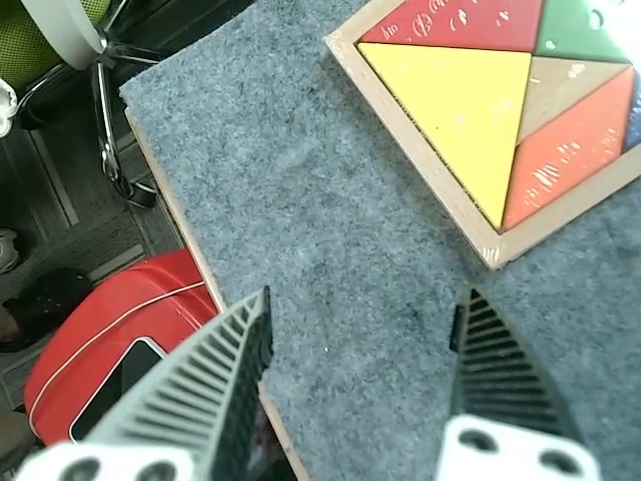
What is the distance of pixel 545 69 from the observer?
0.553ft

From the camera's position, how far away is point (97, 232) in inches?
32.50

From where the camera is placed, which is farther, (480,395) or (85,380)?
(85,380)

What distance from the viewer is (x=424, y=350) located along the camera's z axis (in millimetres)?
183

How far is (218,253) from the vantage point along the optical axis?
199 millimetres

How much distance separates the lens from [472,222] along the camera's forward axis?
0.569 feet

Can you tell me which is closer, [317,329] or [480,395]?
[480,395]

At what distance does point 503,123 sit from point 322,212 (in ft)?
0.255

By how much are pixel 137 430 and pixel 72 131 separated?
87.5cm

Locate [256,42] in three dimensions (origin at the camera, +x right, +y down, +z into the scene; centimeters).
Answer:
(-2.3, -8.4, 20.1)

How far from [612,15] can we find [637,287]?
0.100 m

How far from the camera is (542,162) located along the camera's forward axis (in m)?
0.169

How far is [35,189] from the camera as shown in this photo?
84.3 cm

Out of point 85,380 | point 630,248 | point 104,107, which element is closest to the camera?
point 630,248

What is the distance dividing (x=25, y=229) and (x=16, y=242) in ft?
0.091

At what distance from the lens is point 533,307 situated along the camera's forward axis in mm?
176

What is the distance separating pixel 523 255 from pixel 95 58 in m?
0.502

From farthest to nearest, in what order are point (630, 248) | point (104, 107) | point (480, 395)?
point (104, 107), point (630, 248), point (480, 395)

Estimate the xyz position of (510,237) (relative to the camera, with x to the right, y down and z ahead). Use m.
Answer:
(0.075, 0.001, 0.171)

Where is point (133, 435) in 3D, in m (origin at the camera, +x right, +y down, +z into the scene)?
(-0.030, 0.034, 0.078)

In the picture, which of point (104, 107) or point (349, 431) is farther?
point (104, 107)

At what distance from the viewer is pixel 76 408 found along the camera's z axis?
0.496m

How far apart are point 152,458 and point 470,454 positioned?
1.96 inches
